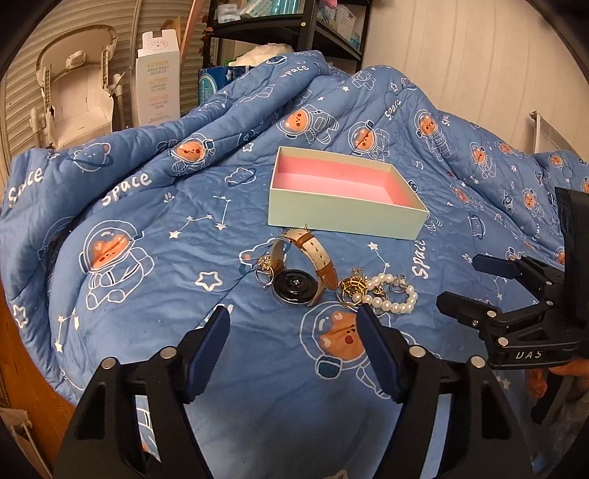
camera to the quilt at (147, 228) distance pls
(Unit: cm) Just the number.
21.0
Give an estimate of the distance between the quilt at (147, 228) and the white carton at (158, 78). (Unit: cm) Just the number.
45.0
The surface at (308, 190) — depth in cm? Just the number.
33.6
Nearer to camera: the surface at (364, 97), or the surface at (222, 232)?
surface at (222, 232)
How much farther off is the surface at (200, 325) than the surface at (383, 338) in cm? Just the number.
7.2
Which of these two is further from the camera: the surface at (168, 310), the white carton at (158, 78)?
white carton at (158, 78)
How far is the surface at (200, 325) located from the surface at (364, 97) in cm? Just the number.
47.3
